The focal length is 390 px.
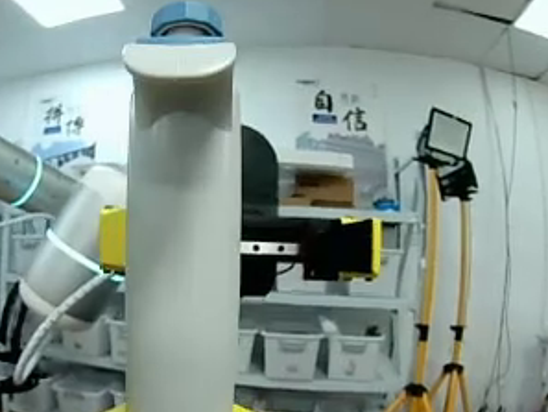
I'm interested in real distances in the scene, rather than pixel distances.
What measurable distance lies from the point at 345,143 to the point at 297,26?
2.750 feet

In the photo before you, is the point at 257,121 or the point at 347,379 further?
the point at 257,121

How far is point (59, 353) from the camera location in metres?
1.804

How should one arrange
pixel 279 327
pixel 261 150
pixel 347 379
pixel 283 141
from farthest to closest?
pixel 283 141, pixel 279 327, pixel 347 379, pixel 261 150

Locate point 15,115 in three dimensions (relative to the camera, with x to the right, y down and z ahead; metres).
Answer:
(-2.055, -0.838, 2.653)

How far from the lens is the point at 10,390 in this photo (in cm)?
130.8

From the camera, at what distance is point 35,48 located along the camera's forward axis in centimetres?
239.7

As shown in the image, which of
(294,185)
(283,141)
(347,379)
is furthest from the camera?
(283,141)

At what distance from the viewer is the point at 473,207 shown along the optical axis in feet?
7.874

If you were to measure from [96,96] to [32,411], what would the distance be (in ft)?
7.374

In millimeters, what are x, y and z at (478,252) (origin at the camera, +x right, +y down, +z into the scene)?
(1387, 243, 2341)

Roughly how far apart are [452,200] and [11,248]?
278.9 centimetres

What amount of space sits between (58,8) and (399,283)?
2545mm

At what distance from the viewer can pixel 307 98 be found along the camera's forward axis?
2.561 metres

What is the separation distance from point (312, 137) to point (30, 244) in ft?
6.056

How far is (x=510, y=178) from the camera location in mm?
2428

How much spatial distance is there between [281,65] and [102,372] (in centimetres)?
234.5

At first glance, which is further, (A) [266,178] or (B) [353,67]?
(B) [353,67]

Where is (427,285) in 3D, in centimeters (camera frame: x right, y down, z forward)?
(74.0, 34.0, 172.6)

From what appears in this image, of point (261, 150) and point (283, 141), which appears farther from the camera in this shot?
point (283, 141)

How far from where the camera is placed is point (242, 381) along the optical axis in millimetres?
1766

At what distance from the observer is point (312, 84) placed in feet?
8.474

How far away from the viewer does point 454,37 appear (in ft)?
7.695
